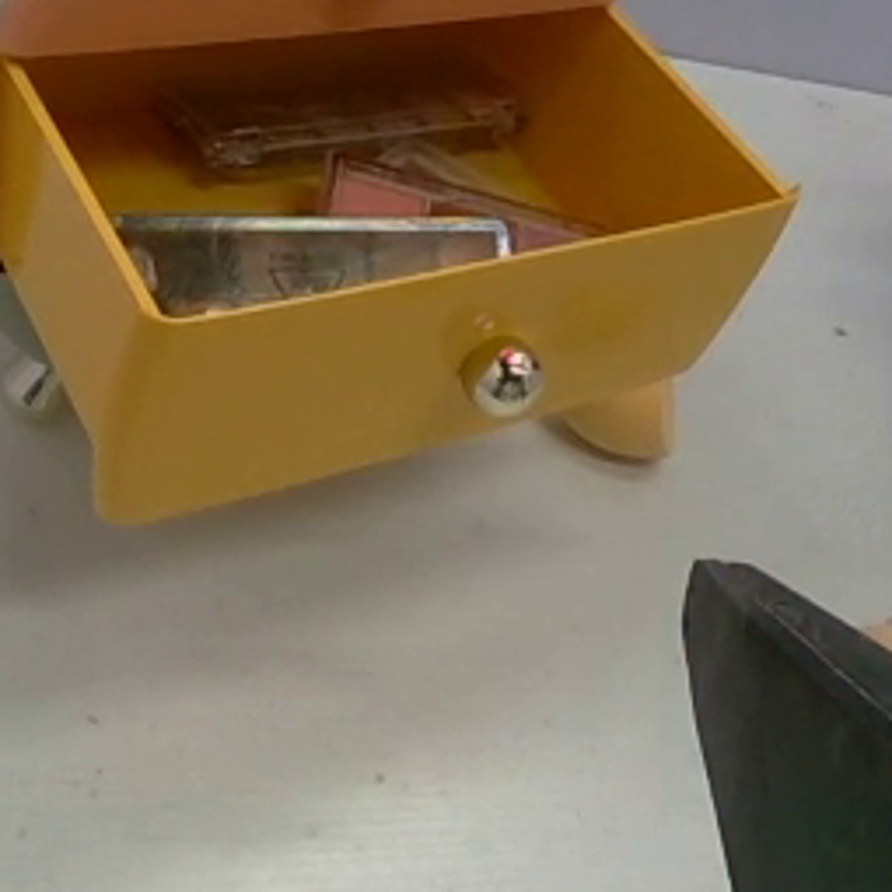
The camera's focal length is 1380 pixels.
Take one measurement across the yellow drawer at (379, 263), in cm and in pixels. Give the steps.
Physical size: about 22.6 cm
Edges: (20, 292), (777, 233)
Apparent size = sqrt((777 - 20)^2 + (292 - 233)^2) = 759 px
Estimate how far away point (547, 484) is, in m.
0.555
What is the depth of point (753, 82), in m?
0.809
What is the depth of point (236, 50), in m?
0.465
